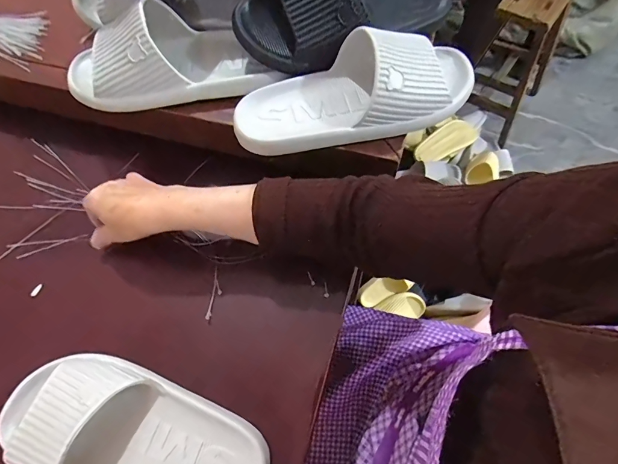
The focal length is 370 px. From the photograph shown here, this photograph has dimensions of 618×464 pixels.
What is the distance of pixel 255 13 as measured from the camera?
429 mm

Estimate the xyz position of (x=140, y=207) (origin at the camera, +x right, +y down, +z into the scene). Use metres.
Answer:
(-0.173, -0.025, 0.379)

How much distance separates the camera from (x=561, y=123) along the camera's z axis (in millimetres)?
1489

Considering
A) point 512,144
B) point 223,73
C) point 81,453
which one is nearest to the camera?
point 81,453

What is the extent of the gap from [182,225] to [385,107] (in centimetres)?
24.2

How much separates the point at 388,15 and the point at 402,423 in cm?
50.5

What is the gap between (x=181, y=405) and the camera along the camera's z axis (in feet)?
1.172

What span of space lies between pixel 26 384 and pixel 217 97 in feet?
1.208

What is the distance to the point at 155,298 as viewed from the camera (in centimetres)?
43.1

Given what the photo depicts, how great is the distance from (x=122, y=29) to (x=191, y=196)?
0.727 ft

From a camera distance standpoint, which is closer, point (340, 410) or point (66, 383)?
point (66, 383)

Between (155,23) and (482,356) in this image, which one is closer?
(482,356)

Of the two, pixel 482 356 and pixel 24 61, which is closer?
pixel 482 356

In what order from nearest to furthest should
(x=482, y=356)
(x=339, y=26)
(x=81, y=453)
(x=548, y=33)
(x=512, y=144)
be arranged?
(x=482, y=356) → (x=81, y=453) → (x=339, y=26) → (x=548, y=33) → (x=512, y=144)

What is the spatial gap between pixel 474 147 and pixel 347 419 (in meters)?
1.050

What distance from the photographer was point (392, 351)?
0.537 m

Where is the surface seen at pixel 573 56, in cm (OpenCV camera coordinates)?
(122.0, -80.6, 170.3)

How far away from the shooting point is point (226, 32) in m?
0.466

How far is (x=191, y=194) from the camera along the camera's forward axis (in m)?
0.383

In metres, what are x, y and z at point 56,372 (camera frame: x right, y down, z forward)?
(-0.247, 0.137, 0.362)

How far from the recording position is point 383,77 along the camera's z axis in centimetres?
37.1

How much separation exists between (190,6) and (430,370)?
560 mm

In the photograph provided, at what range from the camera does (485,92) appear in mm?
1323
